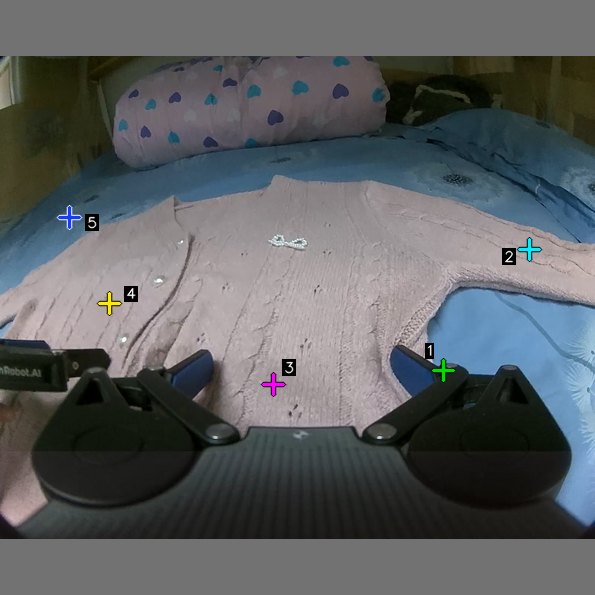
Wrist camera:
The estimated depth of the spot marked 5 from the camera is 542mm.
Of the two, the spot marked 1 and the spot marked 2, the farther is the spot marked 2.
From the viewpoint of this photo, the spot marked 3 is 136mm away.
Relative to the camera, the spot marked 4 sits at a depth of 210mm.
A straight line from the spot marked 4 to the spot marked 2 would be 408mm long.
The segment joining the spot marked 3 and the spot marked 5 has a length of 785mm.
